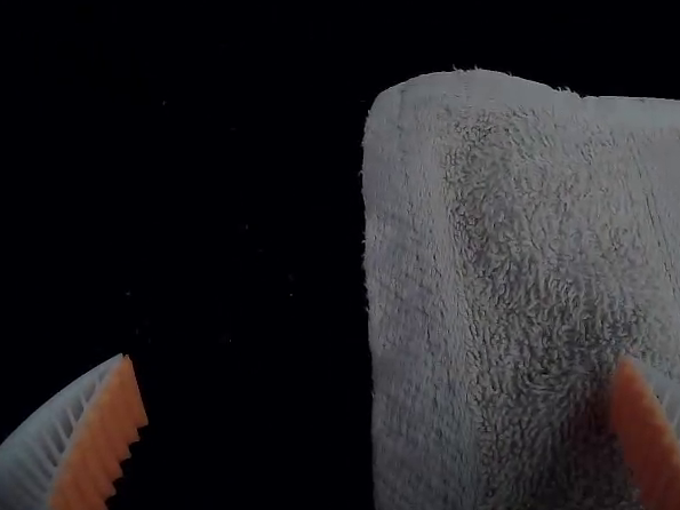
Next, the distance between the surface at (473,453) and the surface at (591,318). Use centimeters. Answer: around 3.5cm
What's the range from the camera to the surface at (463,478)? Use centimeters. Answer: around 10.3cm
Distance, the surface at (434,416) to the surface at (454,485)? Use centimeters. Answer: around 1.3cm
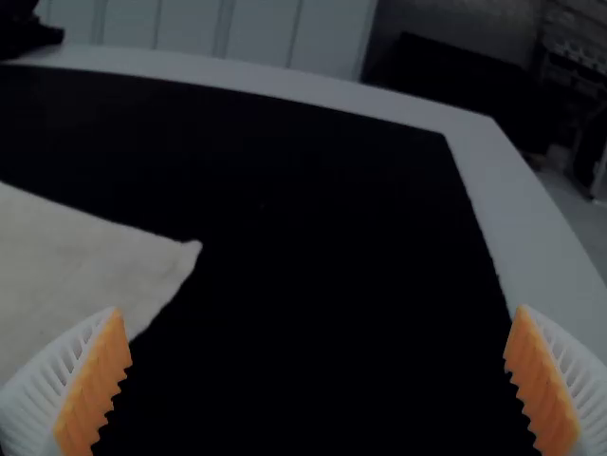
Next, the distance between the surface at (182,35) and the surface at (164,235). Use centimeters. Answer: around 335.1cm
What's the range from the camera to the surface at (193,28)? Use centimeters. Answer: around 335.4cm
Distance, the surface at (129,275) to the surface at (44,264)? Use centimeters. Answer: around 7.9cm
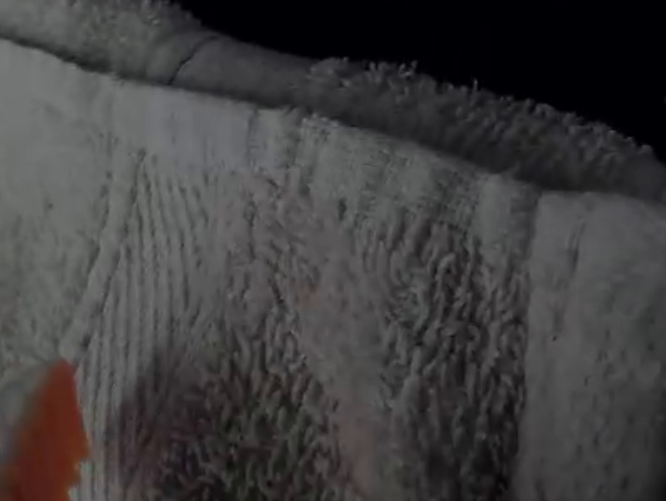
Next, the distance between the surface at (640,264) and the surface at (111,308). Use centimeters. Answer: around 8.2cm
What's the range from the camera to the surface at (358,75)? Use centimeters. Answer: around 12.0cm
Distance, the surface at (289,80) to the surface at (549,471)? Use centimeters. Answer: around 6.4cm
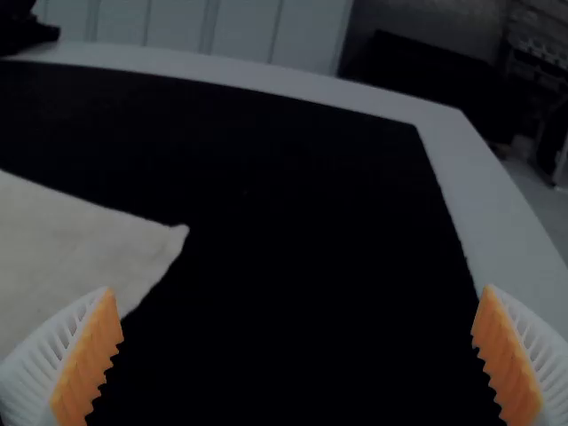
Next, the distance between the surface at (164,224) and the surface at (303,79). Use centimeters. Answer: around 64.4cm
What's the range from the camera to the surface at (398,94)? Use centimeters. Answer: around 105.4cm
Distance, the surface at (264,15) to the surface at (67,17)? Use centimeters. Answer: around 162.3cm
